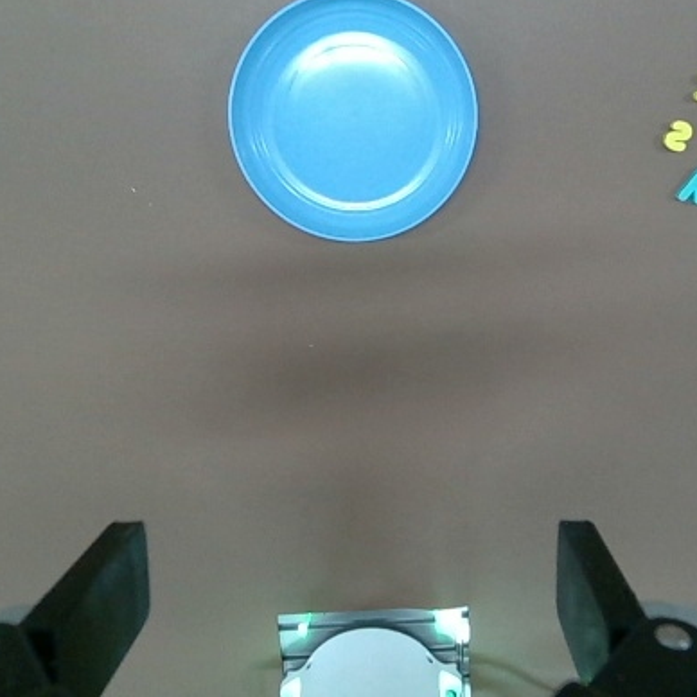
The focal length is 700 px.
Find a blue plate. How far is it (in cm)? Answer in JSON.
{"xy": [351, 94], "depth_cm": 56.6}
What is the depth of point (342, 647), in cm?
68.9
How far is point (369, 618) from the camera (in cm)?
70.9
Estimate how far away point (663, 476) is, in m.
0.673
